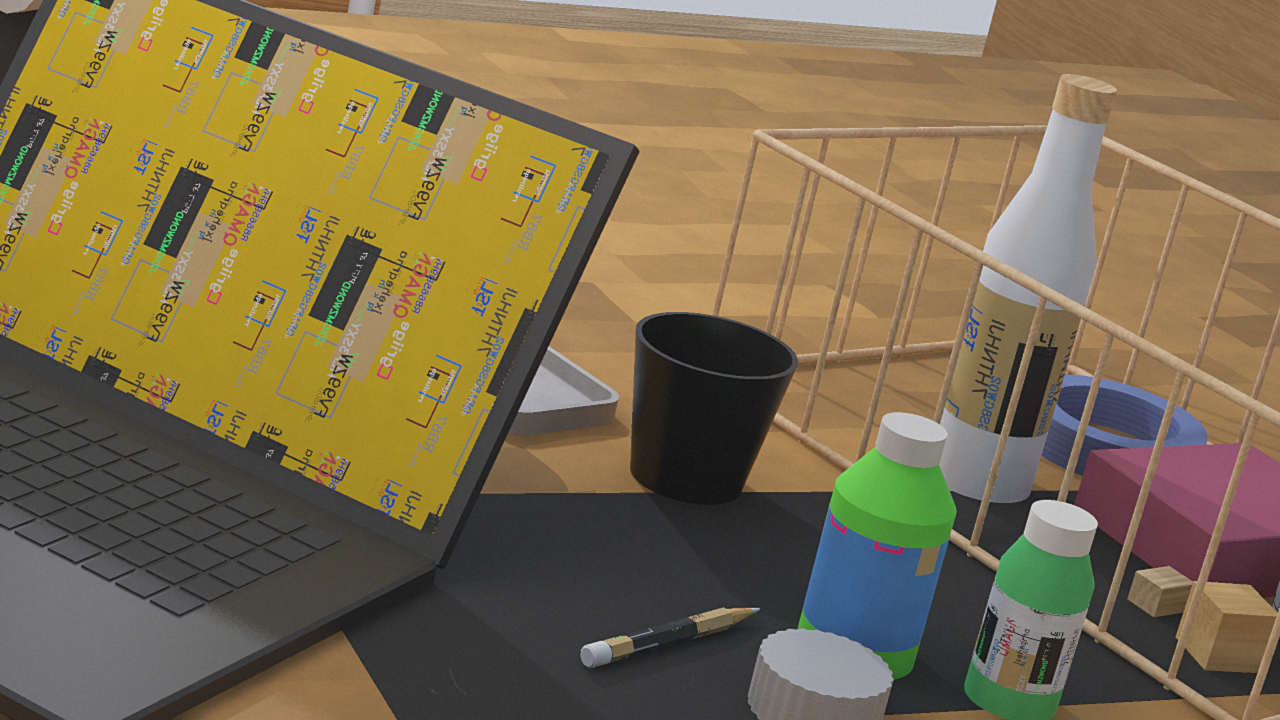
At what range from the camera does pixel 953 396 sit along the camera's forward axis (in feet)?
4.360

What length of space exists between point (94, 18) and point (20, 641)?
0.401 m

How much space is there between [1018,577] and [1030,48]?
17.289ft

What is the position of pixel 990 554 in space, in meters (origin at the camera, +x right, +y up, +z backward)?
(0.182, -0.101, -1.266)

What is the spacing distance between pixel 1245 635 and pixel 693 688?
29.7 cm

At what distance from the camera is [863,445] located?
51.77 inches

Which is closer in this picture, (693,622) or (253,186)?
(693,622)

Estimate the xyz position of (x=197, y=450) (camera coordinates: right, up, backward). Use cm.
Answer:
(-21.0, -4.3, -115.9)

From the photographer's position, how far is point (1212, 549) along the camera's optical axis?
113.5 cm

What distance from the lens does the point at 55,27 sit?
125.2cm

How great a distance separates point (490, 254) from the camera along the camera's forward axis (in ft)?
3.717

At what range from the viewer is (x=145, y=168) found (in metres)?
1.211

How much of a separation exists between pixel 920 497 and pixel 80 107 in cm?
47.3

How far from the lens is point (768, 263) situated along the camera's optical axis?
5.365 feet

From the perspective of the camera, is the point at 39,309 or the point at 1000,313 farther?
the point at 1000,313

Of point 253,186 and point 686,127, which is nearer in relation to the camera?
point 253,186

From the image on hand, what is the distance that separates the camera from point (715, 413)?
4.003 feet
